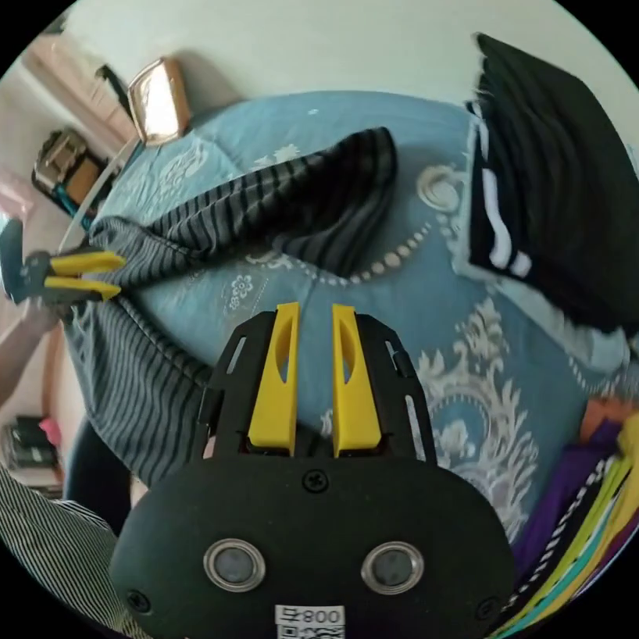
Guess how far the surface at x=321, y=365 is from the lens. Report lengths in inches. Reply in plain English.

9.0 in.

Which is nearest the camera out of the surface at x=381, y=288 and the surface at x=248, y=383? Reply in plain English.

The surface at x=248, y=383.

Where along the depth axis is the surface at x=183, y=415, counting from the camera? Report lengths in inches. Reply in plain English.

9.0 in.

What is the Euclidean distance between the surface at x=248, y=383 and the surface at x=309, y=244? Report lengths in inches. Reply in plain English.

Estimated: 8.0 in.

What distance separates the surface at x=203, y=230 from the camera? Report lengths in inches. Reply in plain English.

Depth: 11.4 in.

